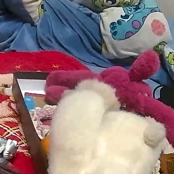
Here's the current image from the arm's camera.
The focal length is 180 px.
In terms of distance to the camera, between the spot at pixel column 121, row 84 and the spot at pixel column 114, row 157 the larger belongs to the spot at pixel column 121, row 84.
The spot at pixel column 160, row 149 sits 11 centimeters from the camera.
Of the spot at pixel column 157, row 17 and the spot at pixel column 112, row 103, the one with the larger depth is the spot at pixel column 157, row 17.
